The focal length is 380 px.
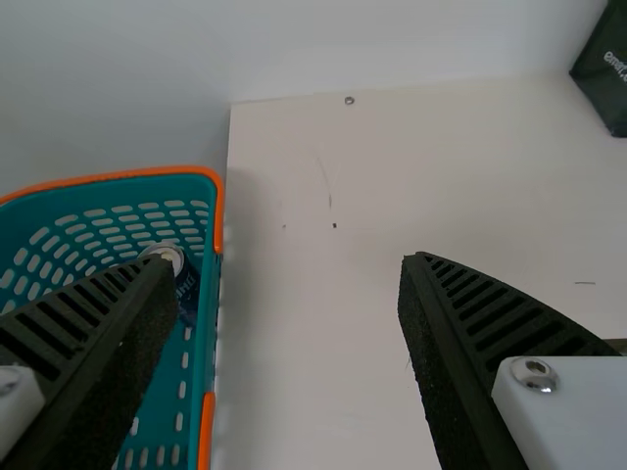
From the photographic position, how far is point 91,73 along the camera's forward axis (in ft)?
1.628

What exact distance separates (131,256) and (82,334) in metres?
0.519

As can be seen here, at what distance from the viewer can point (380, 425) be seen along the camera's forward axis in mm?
325

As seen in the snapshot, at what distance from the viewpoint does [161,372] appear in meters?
0.499

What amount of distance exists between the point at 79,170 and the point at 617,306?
2.492ft

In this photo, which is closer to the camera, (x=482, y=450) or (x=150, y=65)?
(x=482, y=450)

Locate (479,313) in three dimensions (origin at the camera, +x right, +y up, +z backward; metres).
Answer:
(0.038, -0.020, -0.088)

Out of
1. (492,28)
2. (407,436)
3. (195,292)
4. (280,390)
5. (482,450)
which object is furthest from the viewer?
(492,28)

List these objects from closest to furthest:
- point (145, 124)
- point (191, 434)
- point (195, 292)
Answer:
1. point (191, 434)
2. point (195, 292)
3. point (145, 124)

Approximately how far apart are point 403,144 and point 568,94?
0.244 m

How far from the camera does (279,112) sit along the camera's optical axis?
535 millimetres

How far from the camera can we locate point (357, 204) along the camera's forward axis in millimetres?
446

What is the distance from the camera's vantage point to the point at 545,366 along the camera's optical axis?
66 mm

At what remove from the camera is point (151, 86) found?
517 millimetres

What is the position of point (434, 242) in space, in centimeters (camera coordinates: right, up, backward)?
(13.1, -1.4, -41.3)

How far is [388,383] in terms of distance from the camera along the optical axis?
343 mm

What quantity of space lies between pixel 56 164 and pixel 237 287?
0.443 m

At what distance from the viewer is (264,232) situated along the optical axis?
436mm

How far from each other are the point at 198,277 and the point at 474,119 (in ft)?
1.325

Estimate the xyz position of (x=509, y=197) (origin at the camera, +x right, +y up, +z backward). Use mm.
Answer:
(225, 36, -435)

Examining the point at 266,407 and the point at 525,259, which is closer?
the point at 266,407

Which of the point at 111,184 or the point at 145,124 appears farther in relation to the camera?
the point at 145,124

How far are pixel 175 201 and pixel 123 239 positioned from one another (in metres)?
0.118
